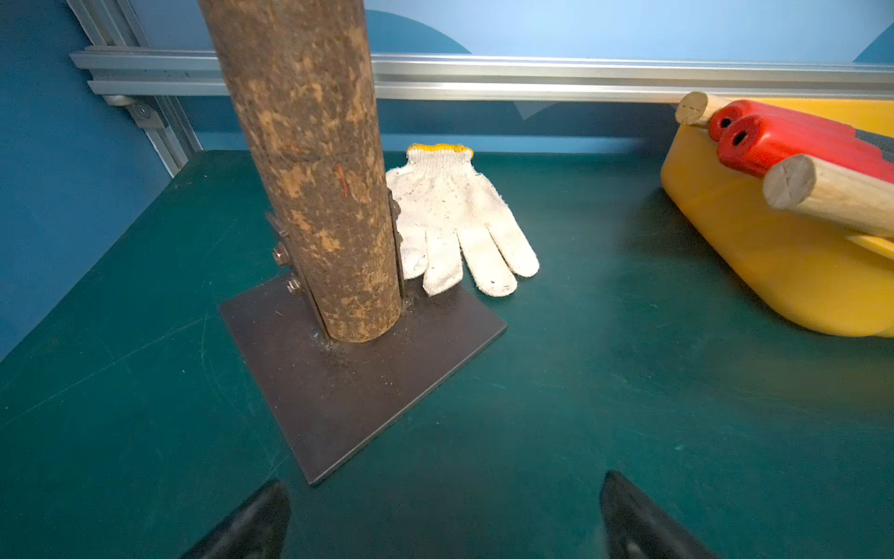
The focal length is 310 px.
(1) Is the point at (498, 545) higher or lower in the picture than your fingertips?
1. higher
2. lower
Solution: 2
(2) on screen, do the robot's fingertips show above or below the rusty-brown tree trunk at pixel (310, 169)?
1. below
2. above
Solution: 1
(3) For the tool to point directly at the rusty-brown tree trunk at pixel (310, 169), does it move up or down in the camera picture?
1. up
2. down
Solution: 1
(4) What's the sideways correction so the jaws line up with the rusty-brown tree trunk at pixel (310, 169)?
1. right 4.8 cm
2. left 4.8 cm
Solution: 2
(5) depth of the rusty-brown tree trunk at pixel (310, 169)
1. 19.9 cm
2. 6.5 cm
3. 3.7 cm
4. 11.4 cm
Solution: 4
